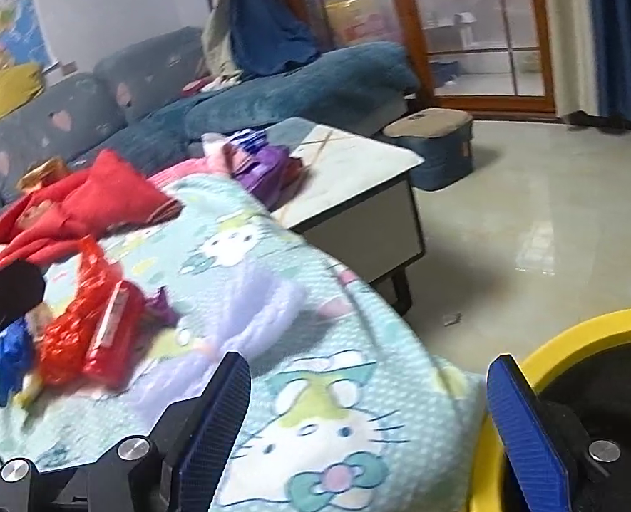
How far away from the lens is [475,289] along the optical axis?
1.113 metres

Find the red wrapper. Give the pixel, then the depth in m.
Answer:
(88, 320), 0.344 m

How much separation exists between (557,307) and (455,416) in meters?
0.893

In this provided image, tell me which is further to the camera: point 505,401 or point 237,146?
point 237,146

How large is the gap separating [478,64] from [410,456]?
240.2cm

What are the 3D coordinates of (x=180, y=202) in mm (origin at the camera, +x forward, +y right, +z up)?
(587, -190, 73)

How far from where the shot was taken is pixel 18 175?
2.147 metres

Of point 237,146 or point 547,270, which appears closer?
point 237,146

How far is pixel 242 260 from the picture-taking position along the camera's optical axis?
1.405ft

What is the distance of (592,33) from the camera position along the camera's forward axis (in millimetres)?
1332

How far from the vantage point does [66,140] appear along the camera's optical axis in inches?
92.01

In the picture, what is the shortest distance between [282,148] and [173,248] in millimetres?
457

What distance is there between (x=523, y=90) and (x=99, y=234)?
2.185m

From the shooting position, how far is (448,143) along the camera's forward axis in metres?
1.516

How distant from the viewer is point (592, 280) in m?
0.984

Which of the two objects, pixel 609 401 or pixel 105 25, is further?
pixel 105 25

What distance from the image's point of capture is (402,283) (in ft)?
3.561

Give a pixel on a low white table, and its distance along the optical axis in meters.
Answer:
(351, 178), 0.877 meters

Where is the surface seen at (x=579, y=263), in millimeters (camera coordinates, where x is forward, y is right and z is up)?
(1052, 724, -21)
